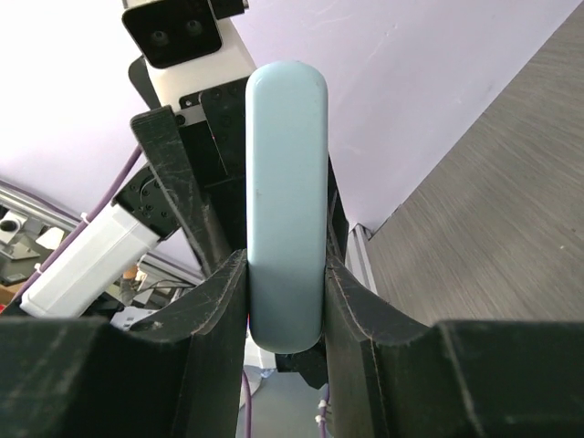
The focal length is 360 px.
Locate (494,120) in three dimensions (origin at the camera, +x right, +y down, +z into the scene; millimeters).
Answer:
(277, -135, 489)

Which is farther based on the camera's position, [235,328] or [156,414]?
[235,328]

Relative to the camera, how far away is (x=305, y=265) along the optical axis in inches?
4.84

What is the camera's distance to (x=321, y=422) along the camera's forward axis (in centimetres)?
48.0

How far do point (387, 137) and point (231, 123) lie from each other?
463 millimetres

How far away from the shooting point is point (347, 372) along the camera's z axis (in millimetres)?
85

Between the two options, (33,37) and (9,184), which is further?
(9,184)

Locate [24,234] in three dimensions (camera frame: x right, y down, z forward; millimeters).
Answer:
(-519, 31, 681)

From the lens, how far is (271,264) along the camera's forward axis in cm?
12.3

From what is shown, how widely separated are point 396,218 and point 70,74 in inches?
22.26

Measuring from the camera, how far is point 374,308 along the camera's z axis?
0.288ft

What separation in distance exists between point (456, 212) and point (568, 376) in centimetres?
47.6

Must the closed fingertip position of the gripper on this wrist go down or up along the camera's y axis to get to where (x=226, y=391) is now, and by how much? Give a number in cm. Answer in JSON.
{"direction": "down", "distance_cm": 2.9}

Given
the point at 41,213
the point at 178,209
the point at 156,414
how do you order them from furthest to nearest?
the point at 41,213
the point at 178,209
the point at 156,414

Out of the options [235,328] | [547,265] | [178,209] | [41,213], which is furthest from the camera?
[41,213]

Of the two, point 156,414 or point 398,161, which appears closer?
point 156,414

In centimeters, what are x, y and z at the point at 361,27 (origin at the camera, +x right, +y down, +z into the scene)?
(10.1, -28.2, 52.4)

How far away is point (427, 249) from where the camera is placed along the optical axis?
479 mm

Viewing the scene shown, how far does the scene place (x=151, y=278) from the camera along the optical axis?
2.267 feet

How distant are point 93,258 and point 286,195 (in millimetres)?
285

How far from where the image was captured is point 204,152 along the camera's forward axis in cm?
19.4

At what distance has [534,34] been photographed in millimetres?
510

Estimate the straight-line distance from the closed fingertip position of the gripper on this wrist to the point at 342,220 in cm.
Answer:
8.5

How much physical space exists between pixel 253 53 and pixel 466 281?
0.44 meters

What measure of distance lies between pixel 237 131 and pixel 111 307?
0.33m

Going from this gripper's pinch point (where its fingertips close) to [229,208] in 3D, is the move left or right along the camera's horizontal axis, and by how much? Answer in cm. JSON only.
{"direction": "left", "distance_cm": 3.2}

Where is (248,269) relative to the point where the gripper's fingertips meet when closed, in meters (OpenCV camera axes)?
(-0.013, 0.000, -0.023)
